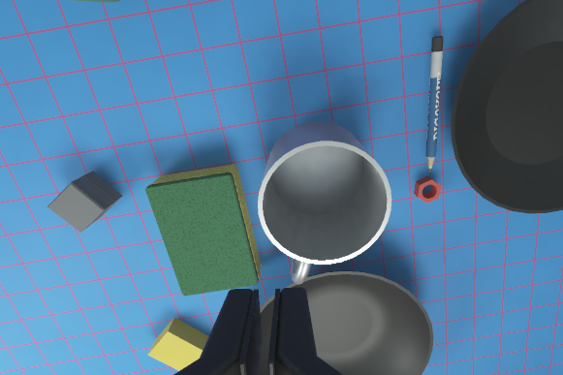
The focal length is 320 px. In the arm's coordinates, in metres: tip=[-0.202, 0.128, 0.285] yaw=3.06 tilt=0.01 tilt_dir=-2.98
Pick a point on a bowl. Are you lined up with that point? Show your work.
Bowl: pixel (361, 331)
Going straight down, the gripper lands at: (285, 154)
Gap right in the image ≈ 0.074 m
Gap up in the image ≈ -0.192 m
Image right, in the arm's axes = (cos(yaw), sin(yaw)) = (cos(3.06), sin(3.06)) = (-0.997, 0.082)
Image up, in the arm's axes = (-sin(yaw), cos(yaw)) = (-0.082, -0.997)
Move = gap right × image right + gap up × image up = 0.074 × (-0.997, 0.082) + (-0.192) × (-0.082, -0.997) = (-0.058, 0.197) m
Target = tip + move = (-0.202, 0.128) + (-0.058, 0.197) = (-0.260, 0.325) m
Length of the move = √((-0.058)² + 0.197²) = 0.205 m
Lined up (within 0.02 m)? 0.205 ≥ 0.02, so no
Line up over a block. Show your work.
Block: pixel (84, 201)
Going straight down, the gripper lands at: (285, 154)
Gap right in the image ≈ -0.153 m
Gap up in the image ≈ -0.029 m
Image right, in the arm's axes = (cos(yaw), sin(yaw)) = (cos(3.06), sin(3.06)) = (-0.997, 0.082)
Image up, in the arm's axes = (-sin(yaw), cos(yaw)) = (-0.082, -0.997)
Move = gap right × image right + gap up × image up = -0.153 × (-0.997, 0.082) + (-0.029) × (-0.082, -0.997) = (0.155, 0.016) m
Target = tip + move = (-0.202, 0.128) + (0.155, 0.016) = (-0.047, 0.144) m
Length of the move = √(0.155² + 0.016²) = 0.156 m
Lined up before moving (within 0.02 m)? 0.156 ≥ 0.02, so no
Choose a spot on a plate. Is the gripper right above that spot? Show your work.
Plate: pixel (545, 101)
Going straight down, the gripper lands at: (285, 154)
Gap right in the image ≈ 0.211 m
Gap up in the image ≈ 0.041 m
Image right, in the arm's axes = (cos(yaw), sin(yaw)) = (cos(3.06), sin(3.06)) = (-0.997, 0.082)
Image up, in the arm's axes = (-sin(yaw), cos(yaw)) = (-0.082, -0.997)
Move = gap right × image right + gap up × image up = 0.211 × (-0.997, 0.082) + 0.041 × (-0.082, -0.997) = (-0.214, -0.024) m
Target = tip + move = (-0.202, 0.128) + (-0.214, -0.024) = (-0.416, 0.104) m
Length of the move = √((-0.214)² + (-0.024)²) = 0.215 m
Lined up (within 0.02 m)? 0.215 ≥ 0.02, so no
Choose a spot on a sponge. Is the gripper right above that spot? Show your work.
Sponge: pixel (205, 229)
Going straight down, the gripper lands at: (285, 154)
Gap right in the image ≈ -0.065 m
Gap up in the image ≈ -0.055 m
Image right, in the arm's axes = (cos(yaw), sin(yaw)) = (cos(3.06), sin(3.06)) = (-0.997, 0.082)
Image up, in the arm's axes = (-sin(yaw), cos(yaw)) = (-0.082, -0.997)
Move = gap right × image right + gap up × image up = -0.065 × (-0.997, 0.082) + (-0.055) × (-0.082, -0.997) = (0.069, 0.050) m
Target = tip + move = (-0.202, 0.128) + (0.069, 0.050) = (-0.133, 0.178) m
Length of the move = √(0.069² + 0.050²) = 0.085 m
Lined up (within 0.02 m)? 0.085 ≥ 0.02, so no
